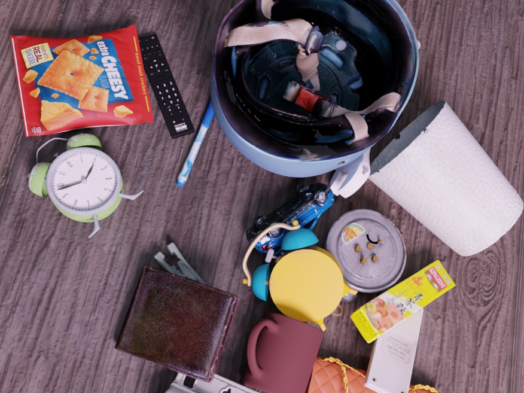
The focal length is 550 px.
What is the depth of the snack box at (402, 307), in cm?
67.3
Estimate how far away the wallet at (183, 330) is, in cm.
60.5
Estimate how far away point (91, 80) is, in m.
0.638
